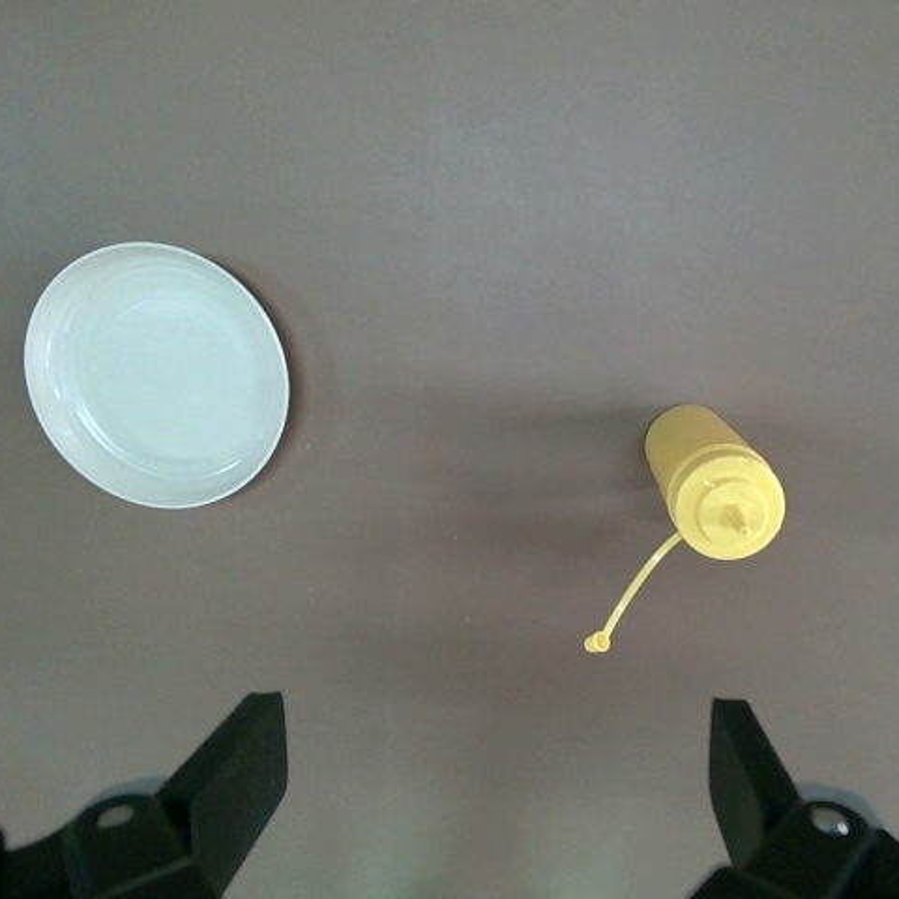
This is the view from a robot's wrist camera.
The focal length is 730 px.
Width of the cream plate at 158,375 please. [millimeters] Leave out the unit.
202

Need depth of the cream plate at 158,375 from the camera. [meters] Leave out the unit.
0.55

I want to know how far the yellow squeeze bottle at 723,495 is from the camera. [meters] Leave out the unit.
0.40

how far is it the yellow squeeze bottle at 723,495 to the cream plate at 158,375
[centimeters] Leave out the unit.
43

